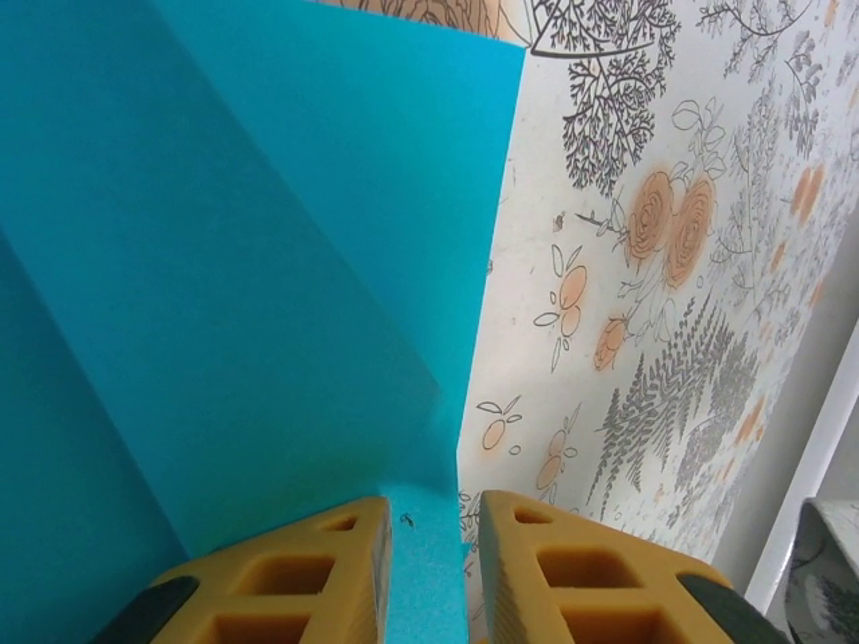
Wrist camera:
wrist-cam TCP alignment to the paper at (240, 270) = left: 2.5 cm, then up: 4.9 cm
